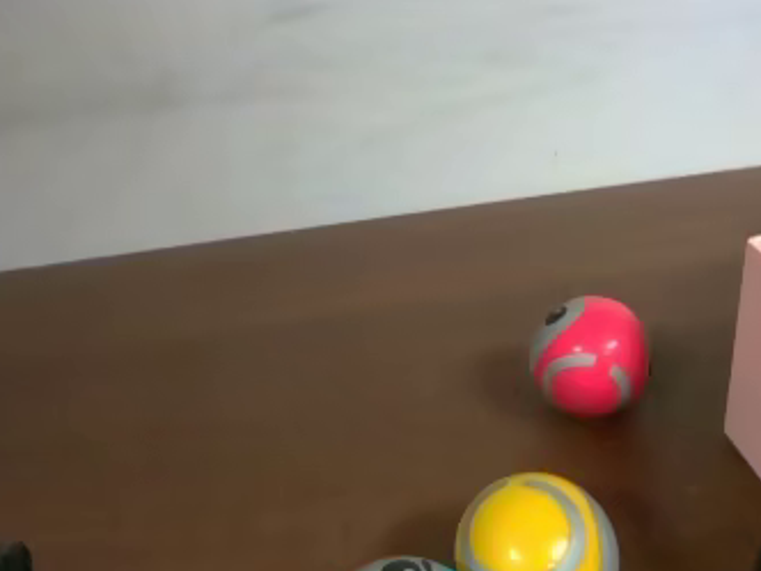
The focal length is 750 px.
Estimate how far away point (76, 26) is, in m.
0.541
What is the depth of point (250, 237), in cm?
62.6
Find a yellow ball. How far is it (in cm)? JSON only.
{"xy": [535, 533], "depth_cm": 25.0}
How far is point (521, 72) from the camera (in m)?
0.574
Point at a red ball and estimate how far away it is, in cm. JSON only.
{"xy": [592, 354], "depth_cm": 34.8}
